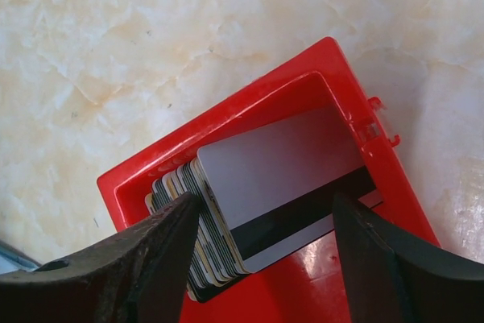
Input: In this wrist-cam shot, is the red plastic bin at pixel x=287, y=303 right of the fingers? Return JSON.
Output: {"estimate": true}
